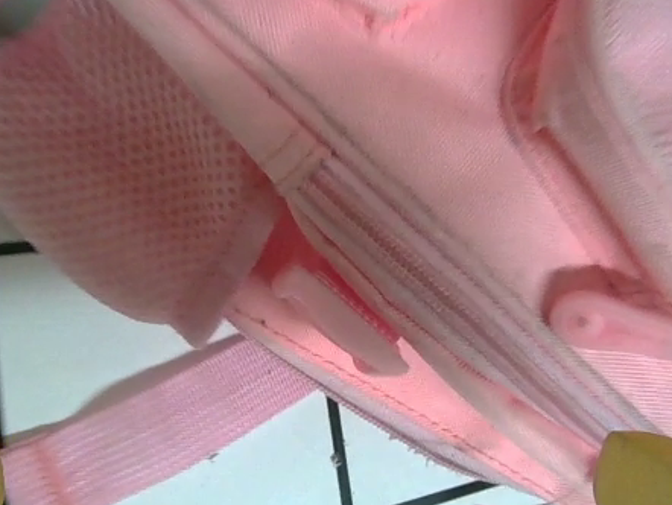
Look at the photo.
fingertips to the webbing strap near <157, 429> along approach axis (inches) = 2.5
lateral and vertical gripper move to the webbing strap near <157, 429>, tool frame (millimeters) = left: 40; down: 55
